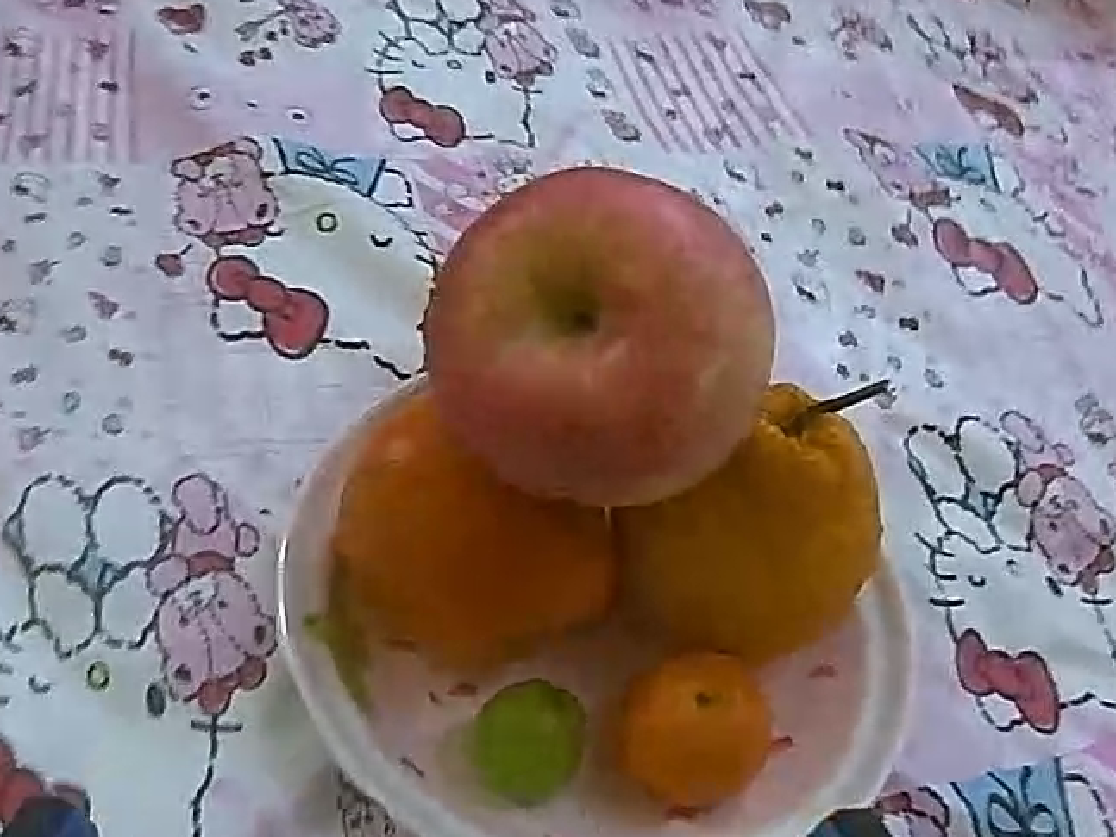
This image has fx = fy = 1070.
If you crop this photo from the bottom edge upward, is the green fruit at pixel (530, 734) the last of the two to be cut away, compared with the apple?

no

Which would use up less space in a suitcase: the apple or the green fruit at pixel (530, 734)?

the green fruit

If this image were a map with north pointing up, which of the apple or the green fruit at pixel (530, 734) would lie further north?

the apple

If a gripper carried one of them right in front of its camera, which would leave more of the scene visible, the apple or the green fruit at pixel (530, 734)?

the green fruit

